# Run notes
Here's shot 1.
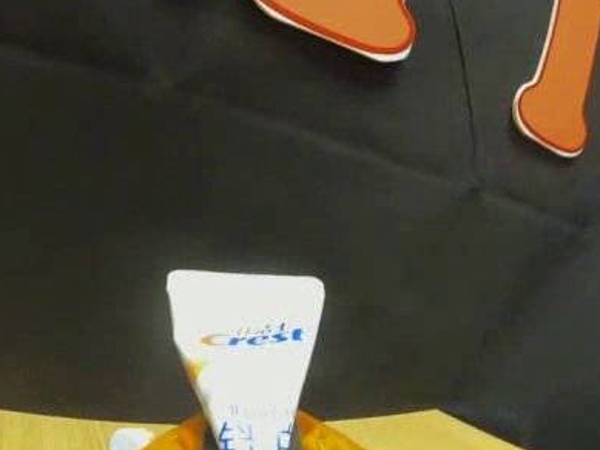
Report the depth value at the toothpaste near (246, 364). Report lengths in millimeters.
130 mm
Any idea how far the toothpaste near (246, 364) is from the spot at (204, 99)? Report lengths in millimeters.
265 mm
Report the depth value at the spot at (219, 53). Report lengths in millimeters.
336 mm
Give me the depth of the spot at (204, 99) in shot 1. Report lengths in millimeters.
343 mm
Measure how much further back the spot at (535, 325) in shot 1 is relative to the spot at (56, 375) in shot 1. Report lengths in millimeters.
244 mm
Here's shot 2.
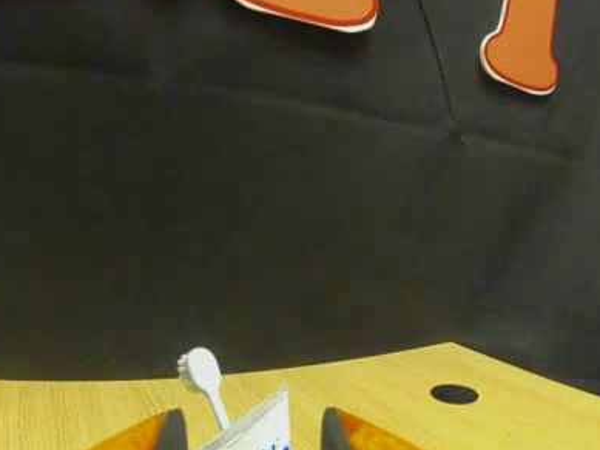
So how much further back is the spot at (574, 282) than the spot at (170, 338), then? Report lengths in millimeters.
258 mm
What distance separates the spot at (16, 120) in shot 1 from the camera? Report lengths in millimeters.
287 mm
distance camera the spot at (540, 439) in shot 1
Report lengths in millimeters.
655 mm
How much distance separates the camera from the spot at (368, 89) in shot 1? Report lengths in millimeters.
402 mm
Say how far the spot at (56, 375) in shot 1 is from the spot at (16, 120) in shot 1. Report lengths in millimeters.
237 mm
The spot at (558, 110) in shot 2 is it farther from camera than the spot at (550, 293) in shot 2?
no
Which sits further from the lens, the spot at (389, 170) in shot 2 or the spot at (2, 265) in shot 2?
the spot at (389, 170) in shot 2
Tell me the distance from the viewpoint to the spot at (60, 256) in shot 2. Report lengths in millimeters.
389 mm
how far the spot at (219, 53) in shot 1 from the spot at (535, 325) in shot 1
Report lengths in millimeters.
551 mm
